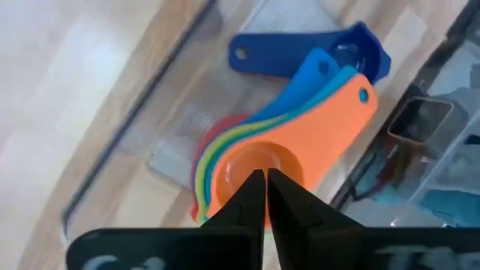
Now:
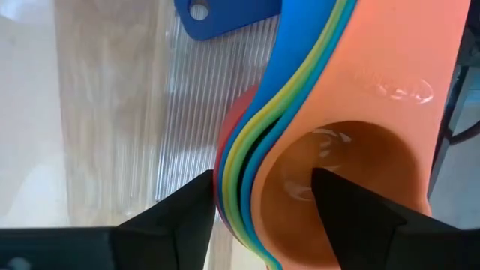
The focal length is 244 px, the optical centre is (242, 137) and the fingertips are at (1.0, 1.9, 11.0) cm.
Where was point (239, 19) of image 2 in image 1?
[264, 69]
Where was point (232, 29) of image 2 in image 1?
[256, 72]
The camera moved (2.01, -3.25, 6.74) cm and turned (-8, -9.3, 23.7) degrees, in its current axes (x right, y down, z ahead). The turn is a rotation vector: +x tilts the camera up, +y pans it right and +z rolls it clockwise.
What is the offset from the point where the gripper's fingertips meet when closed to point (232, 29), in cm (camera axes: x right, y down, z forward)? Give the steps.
Match in image 1: (256, 72)
Lens distortion: small
Without the rotation = (256, 72) rotated by (8, 9.3, -23.7) degrees = (260, 25)
Disparity in x = 260 - 232 = 28 px
Pixels from centre = 260 - 242 = 18 px
Depth = (focal length * move right - pixels from centre * move ahead) / disparity = (244 * 2.01 - 18 * 6.74) / 28 = (490.44 - 121.32) / 28 = 369.12 / 28 = 13.2 cm
Right of the camera = (x - centre x) * depth / focal length = (232 - 242) * 13.2 / 244 = -0.5 cm
Down from the camera = (y - centre y) * depth / focal length = (29 - 137) * 13.2 / 244 = -5.8 cm
From the fingertips = (right, down, depth) - fingertips = (-0.5, -5.8, 13.2) - (1.0, 1.9, 11.0) = (-1.5, -7.7, 2.2) cm
Between the fingers? no
